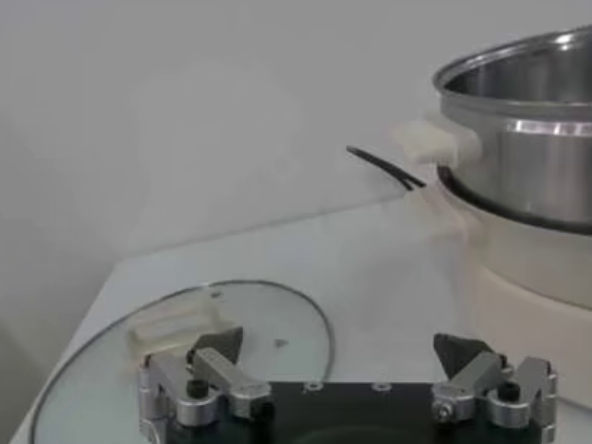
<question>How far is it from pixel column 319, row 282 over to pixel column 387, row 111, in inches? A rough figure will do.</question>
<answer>approximately 10 inches</answer>
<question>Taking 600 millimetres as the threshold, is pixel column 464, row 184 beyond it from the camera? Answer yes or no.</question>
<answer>no</answer>
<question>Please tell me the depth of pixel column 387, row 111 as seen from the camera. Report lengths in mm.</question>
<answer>approximately 647 millimetres</answer>
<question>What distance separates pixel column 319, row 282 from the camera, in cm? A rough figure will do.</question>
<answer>approximately 55 centimetres</answer>
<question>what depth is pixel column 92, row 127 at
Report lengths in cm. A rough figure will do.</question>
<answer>approximately 63 centimetres</answer>
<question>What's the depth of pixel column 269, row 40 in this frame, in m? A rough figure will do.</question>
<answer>approximately 0.60 metres</answer>
